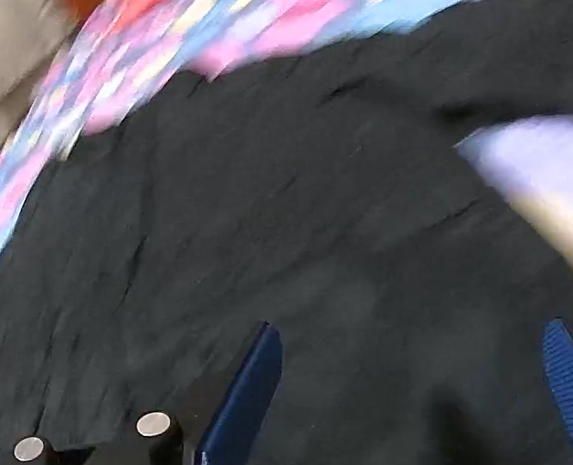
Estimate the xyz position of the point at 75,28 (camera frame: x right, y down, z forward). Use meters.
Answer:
(-0.926, -0.800, 1.702)

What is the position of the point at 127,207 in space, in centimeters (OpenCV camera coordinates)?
(-14.1, -2.0, 40.0)

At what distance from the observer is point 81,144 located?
1.702 ft

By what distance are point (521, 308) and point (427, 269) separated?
0.156ft

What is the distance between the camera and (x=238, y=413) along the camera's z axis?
87mm

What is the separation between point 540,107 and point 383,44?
0.152 metres

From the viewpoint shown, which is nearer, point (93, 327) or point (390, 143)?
point (390, 143)

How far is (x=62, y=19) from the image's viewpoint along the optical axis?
65.54 inches

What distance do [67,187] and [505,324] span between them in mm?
459

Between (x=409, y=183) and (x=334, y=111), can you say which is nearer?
(x=409, y=183)

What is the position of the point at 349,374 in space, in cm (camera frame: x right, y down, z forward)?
(2.4, 5.9, 19.0)

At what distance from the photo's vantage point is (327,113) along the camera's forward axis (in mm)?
327

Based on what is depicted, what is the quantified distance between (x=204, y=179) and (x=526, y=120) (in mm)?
232

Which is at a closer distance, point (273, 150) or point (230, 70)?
point (273, 150)

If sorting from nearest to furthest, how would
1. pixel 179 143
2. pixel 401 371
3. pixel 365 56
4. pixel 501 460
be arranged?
pixel 501 460, pixel 401 371, pixel 365 56, pixel 179 143

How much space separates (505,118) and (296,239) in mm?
141

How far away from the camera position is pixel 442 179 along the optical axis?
22.6 centimetres

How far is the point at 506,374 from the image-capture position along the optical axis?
5.97 inches

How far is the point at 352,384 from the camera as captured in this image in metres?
0.186

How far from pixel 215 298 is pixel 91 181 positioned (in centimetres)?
27.9

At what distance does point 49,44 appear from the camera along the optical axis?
1.723m

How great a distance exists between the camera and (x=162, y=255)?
1.055 feet

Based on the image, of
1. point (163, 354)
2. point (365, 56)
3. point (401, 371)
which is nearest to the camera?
point (401, 371)
